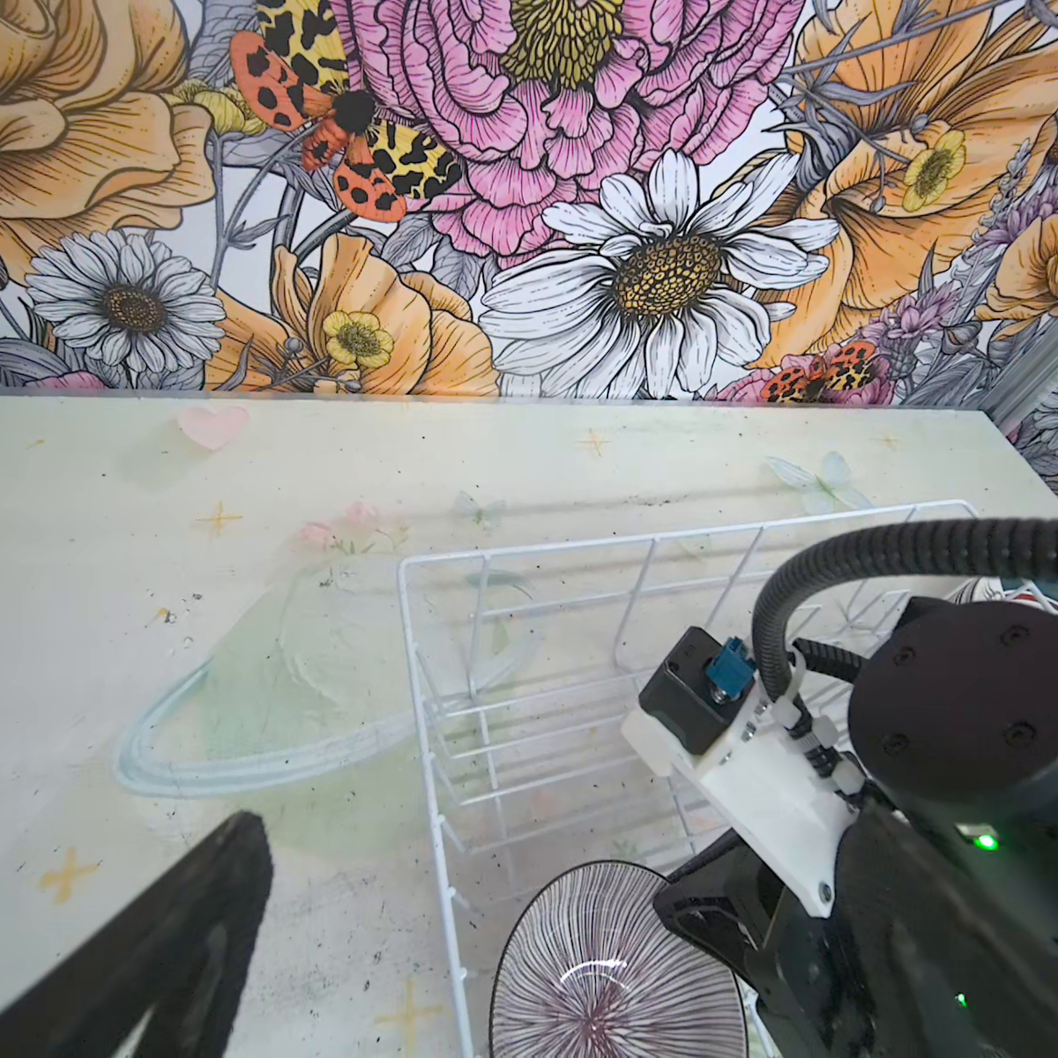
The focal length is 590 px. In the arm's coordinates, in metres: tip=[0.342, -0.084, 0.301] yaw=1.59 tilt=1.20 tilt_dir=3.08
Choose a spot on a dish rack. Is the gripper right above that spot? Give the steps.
Dish rack: pixel (539, 629)
Where the gripper would land: (434, 1009)
Error right in the picture ≈ 0.050 m
Error up in the picture ≈ 0.210 m
Picture right, in the arm's axes = (cos(yaw), sin(yaw)) = (cos(1.59), sin(1.59)) = (-0.019, 1.000)
Picture up, in the arm's axes = (-sin(yaw), cos(yaw)) = (-1.000, -0.019)
Move = error right · picture right + error up · picture up = 0.050 · (-0.019, 1.000) + 0.210 · (-1.000, -0.019) = (-0.211, 0.046) m
Goal = tip + move = (0.342, -0.084) + (-0.211, 0.046) = (0.131, -0.038) m
Distance to move = √((-0.211)² + 0.046²) = 0.216 m
Lined up (within 0.02 m)? 0.216 ≥ 0.02, so no
